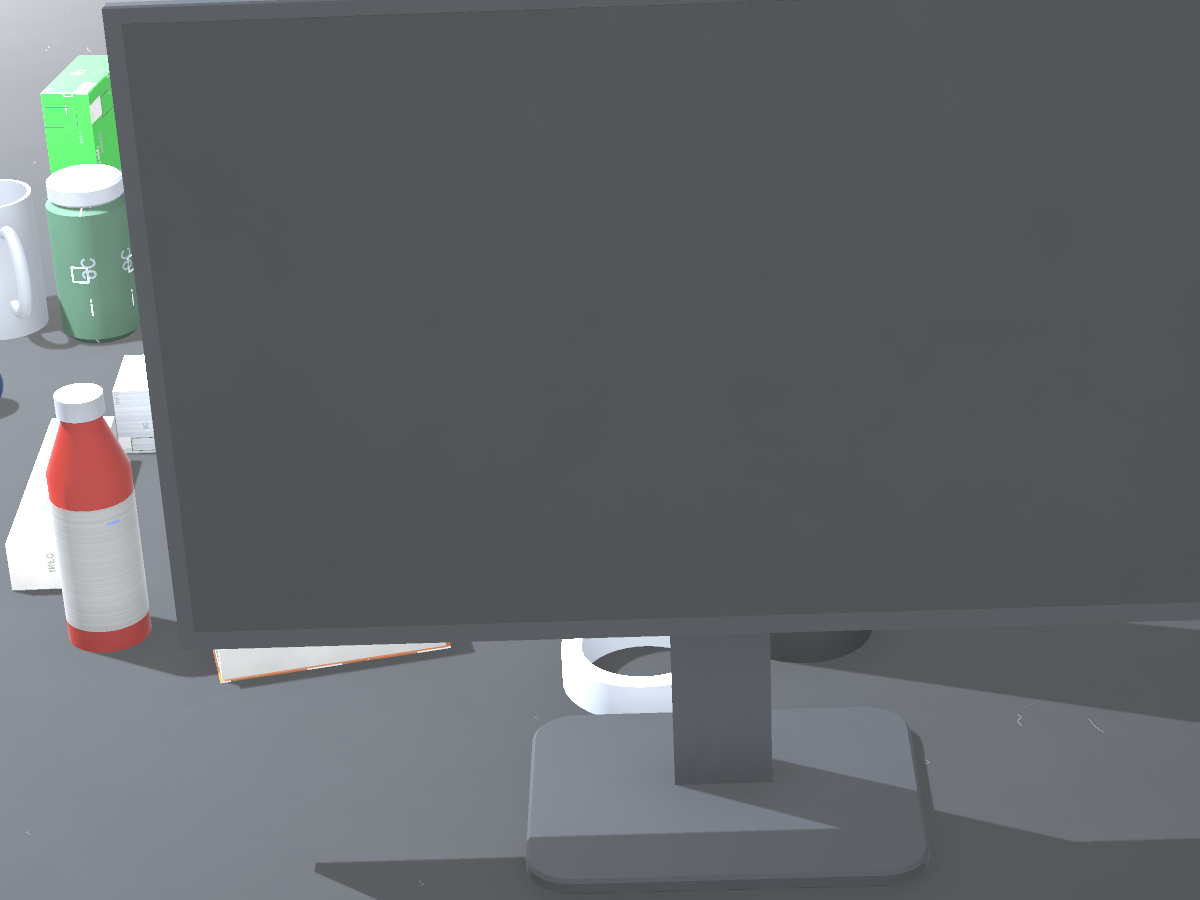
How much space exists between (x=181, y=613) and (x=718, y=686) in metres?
0.298

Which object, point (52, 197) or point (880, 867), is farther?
point (52, 197)

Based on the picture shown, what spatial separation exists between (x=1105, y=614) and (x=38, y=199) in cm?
126.0

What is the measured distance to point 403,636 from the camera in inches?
61.25

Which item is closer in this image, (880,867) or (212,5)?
(212,5)

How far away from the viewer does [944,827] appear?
1578 millimetres

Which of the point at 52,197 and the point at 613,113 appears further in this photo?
the point at 52,197

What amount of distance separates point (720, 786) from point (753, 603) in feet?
0.407

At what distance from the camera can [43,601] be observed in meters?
1.849

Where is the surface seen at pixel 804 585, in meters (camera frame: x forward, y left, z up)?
(1.538, -0.111, -0.073)

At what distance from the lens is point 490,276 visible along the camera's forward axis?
57.44 inches

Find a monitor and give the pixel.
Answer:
(671, 362)

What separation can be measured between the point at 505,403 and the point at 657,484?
93 mm

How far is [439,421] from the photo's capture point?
1.496 meters

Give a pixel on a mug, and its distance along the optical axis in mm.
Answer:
(19, 264), 2169 mm

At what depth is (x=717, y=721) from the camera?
1.589 metres

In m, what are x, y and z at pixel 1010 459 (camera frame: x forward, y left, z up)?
(1.503, -0.217, -0.005)

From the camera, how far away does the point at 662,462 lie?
4.940 feet

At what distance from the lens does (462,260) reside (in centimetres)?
145.5
